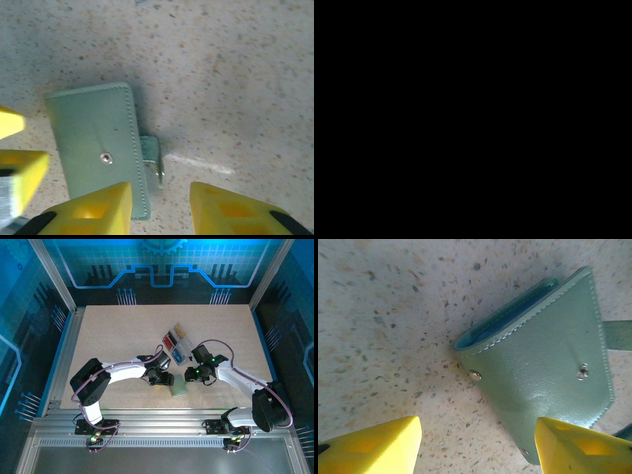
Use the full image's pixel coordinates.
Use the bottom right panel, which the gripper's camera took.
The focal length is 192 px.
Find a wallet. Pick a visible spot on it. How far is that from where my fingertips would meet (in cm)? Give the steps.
Where the fingertips would meet: pixel (477, 426), depth ≈ 9.3 cm
Wallet: pixel (539, 371), depth ≈ 9.8 cm
Ahead = object depth − fingertip depth = 9.8 − 9.3 = 0.5 cm
Right of the fingertips ≈ 3.2 cm
Down from the fingertips ≈ -2.6 cm
Total distance = √(ahead² + right² + down²) = √(0.5² + 3.2² + (-2.6)²) = 4.2 cm
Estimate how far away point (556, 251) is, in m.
0.104
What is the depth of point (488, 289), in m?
0.096
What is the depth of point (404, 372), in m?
0.093
